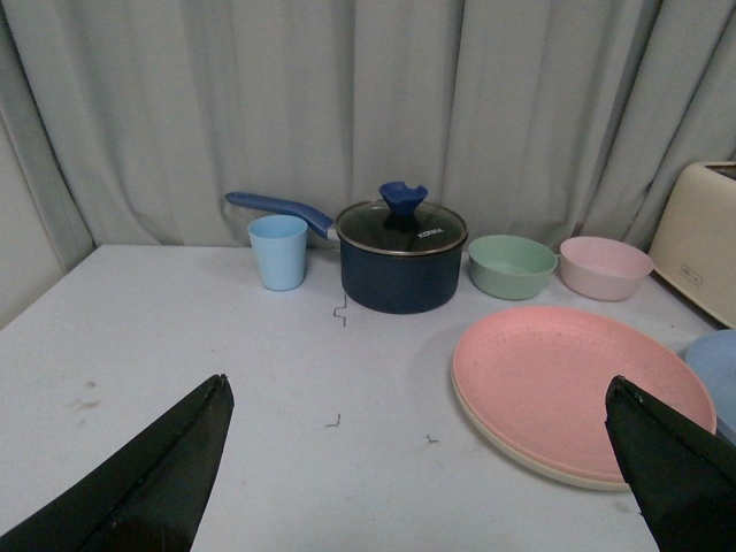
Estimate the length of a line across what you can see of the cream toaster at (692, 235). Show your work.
Physical span ≈ 18.2 cm
Edge pixels: (692, 165), (692, 300)
Span in pixels = 300 - 165 = 135 px
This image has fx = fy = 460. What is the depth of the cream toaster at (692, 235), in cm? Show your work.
Distance = focal length × physical span / span in pixels = 460 × 18.2 / 135 = 62.0 cm
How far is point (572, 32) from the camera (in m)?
0.540
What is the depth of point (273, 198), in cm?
64.6
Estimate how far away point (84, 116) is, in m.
0.581
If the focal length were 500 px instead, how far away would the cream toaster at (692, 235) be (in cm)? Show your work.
Distance = focal length × physical span / span in pixels = 500 × 18.2 / 135 = 67.4 cm
